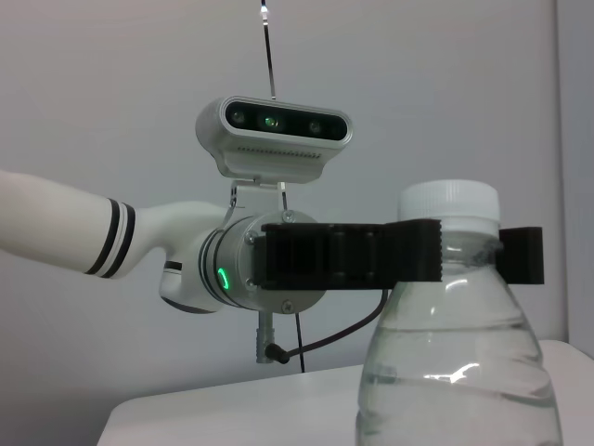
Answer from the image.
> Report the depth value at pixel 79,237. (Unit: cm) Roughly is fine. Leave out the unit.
37
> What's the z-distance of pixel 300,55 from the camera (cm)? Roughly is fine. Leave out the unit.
69
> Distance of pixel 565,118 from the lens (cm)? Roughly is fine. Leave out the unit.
71
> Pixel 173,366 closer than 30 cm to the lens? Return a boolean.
False
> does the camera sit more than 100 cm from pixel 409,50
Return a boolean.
False
